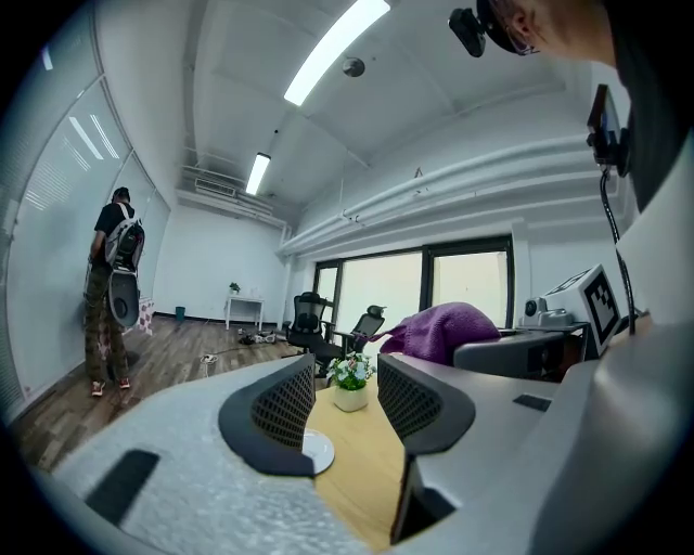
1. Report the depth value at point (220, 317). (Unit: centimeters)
~333.4 centimeters
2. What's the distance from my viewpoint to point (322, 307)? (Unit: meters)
~2.703 meters
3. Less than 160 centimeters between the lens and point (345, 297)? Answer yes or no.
no
